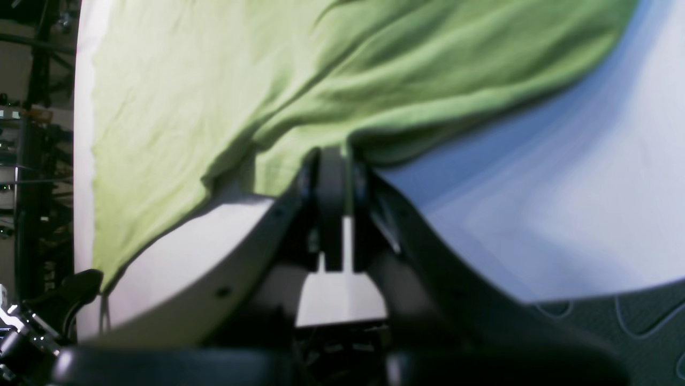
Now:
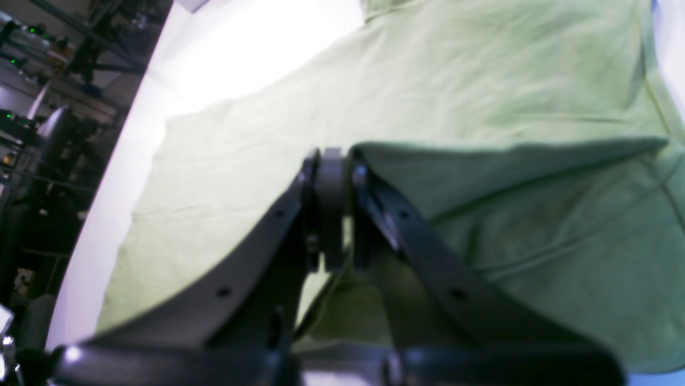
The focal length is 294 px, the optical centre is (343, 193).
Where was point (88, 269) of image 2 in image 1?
[83, 224]
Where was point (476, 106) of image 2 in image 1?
out of view
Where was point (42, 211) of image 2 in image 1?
[43, 218]
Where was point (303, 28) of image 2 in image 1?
out of view
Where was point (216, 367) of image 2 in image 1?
on the gripper
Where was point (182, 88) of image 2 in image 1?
[98, 29]
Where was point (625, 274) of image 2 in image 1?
out of view
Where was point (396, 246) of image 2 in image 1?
on the gripper
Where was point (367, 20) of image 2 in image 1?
out of view
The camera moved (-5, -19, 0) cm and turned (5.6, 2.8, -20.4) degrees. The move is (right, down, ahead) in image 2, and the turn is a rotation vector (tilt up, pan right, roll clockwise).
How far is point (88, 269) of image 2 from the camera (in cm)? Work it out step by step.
Match in image 1: (83, 224)
Lens distortion: small
Without the rotation = (83, 224) rotated by (-5.6, -2.8, 20.4) degrees = (57, 155)
Parallax in y = 155 - 269 = -114 px
Pixels from centre = 155 - 193 = -38 px
Depth = (focal length · move down - pixels from centre · move ahead) / parallax = (294 · (-19) - (-38) · 0) / (-114) = (-5586 - 0) / (-114) = -5586 / (-114) = 49.0 cm
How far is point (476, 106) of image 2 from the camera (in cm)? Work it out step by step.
Match in image 1: out of view, so can't triangulate
Estimated depth ≈ 21.3 cm
